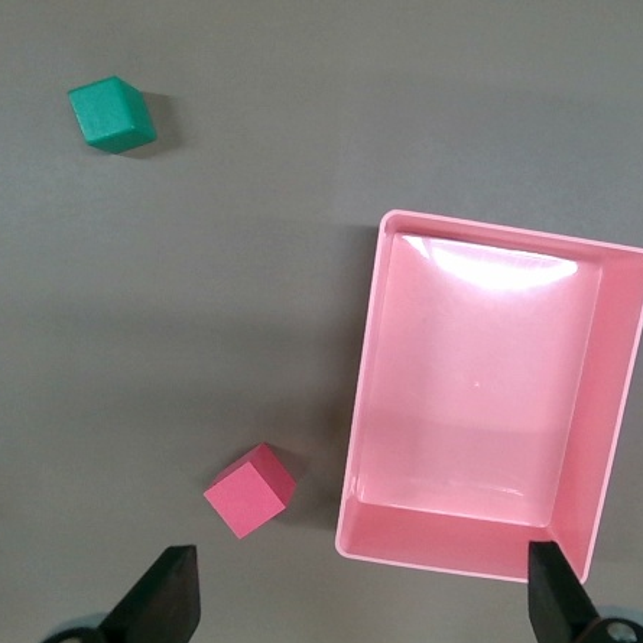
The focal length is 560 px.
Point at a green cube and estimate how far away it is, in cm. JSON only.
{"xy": [110, 109], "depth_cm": 50.6}
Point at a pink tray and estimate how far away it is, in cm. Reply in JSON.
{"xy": [499, 353], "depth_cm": 58.9}
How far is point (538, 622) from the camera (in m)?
0.14
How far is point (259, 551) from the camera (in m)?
0.63
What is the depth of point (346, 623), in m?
0.64
